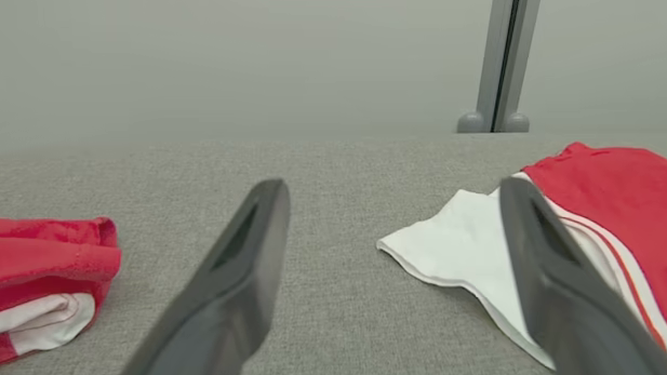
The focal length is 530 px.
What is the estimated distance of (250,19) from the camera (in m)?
0.709

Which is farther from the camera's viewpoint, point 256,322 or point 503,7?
point 503,7

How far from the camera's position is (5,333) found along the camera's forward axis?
25.5 centimetres

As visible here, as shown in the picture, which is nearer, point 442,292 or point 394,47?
point 442,292

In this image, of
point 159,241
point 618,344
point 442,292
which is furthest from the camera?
point 159,241

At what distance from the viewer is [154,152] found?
43.9cm

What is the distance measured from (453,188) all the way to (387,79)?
0.419 metres

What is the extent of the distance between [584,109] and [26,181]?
2.396 ft

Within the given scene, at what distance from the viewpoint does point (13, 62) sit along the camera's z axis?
737 mm

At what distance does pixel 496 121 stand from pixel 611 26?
218mm

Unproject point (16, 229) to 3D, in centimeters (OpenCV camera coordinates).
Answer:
(-16.0, 2.1, 29.3)

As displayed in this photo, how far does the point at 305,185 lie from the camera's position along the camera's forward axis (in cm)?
38.1

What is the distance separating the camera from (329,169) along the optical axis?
404 mm

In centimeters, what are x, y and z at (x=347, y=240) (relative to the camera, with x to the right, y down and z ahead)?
(0.9, 3.1, 31.8)

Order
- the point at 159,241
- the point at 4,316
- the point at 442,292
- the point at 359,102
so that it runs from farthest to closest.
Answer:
the point at 359,102, the point at 159,241, the point at 442,292, the point at 4,316

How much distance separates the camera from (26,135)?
2.606 ft

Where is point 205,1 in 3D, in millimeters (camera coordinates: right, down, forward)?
(-161, -239, 695)

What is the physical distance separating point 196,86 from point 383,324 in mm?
580

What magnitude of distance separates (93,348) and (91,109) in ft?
1.935

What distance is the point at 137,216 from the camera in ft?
1.152

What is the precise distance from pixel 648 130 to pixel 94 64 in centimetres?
81.6

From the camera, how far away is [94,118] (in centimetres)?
78.3

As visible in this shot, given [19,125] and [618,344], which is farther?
[19,125]
